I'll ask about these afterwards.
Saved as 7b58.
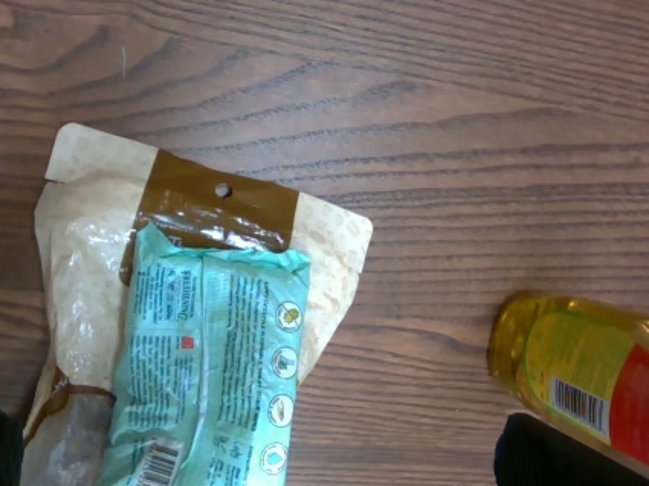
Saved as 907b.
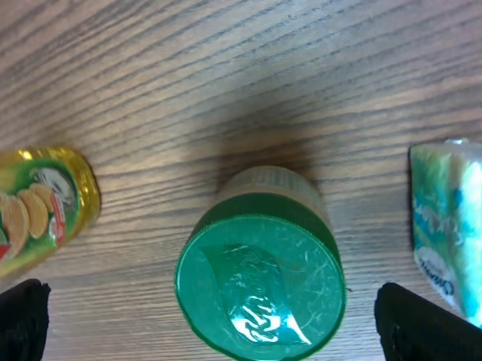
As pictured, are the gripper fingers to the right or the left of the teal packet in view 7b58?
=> right
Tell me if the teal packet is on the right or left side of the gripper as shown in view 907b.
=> right
